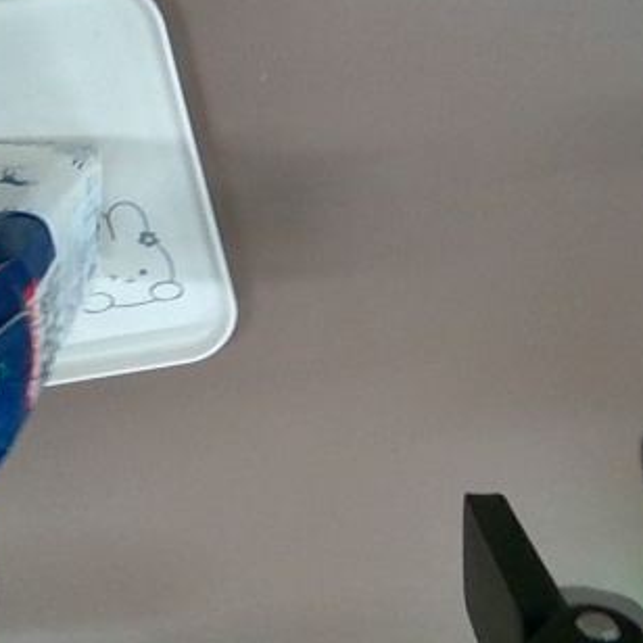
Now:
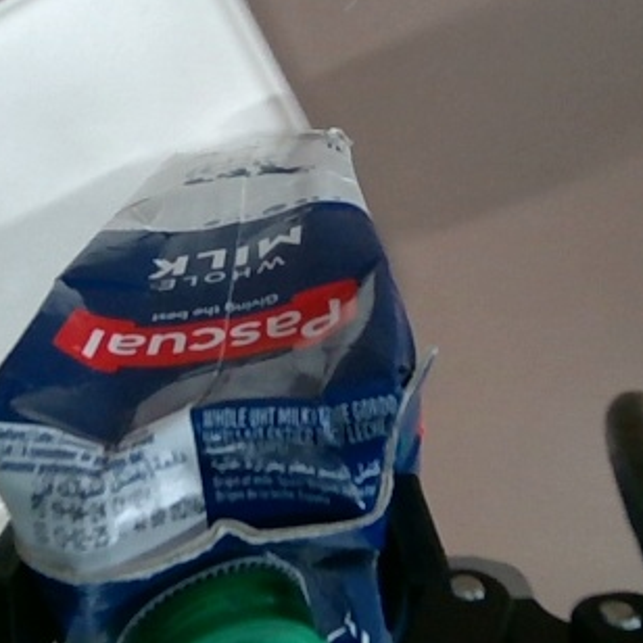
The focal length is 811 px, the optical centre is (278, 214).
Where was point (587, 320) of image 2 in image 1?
[396, 384]
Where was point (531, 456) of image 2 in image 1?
[324, 481]
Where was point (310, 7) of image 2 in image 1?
[229, 69]
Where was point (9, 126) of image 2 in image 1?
out of view
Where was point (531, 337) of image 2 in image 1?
[347, 383]
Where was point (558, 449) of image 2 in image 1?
[348, 482]
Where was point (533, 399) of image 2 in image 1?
[337, 435]
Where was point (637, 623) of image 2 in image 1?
on the gripper
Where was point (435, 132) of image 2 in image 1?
[306, 197]
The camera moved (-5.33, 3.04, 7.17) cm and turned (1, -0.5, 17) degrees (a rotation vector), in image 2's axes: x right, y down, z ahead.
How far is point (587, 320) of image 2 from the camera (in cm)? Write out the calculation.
In image 1: (396, 384)
Lens distortion: small
Without the rotation = (396, 384) rotated by (-1, 0.5, -17) degrees = (450, 356)
Parallax in x = 450 - 587 = -137 px
Pixels from centre = 450 - 278 = 172 px
Depth = (focal length * move right - pixels from centre * move ahead) / parallax = (811 * (-5.33) - 172 * 7.17) / (-137) = (-4322.63 - 1233.24) / (-137) = -5555.87 / (-137) = 40.6 cm
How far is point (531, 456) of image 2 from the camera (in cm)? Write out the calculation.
In image 1: (324, 481)
Lens distortion: small
Without the rotation = (324, 481) rotated by (-1, 0.5, -17) degrees = (410, 470)
Parallax in x = 410 - 531 = -121 px
Pixels from centre = 410 - 278 = 132 px
Depth = (focal length * move right - pixels from centre * move ahead) / parallax = (811 * (-5.33) - 132 * 7.17) / (-121) = (-4322.63 - 946.44) / (-121) = -5269.07 / (-121) = 43.5 cm
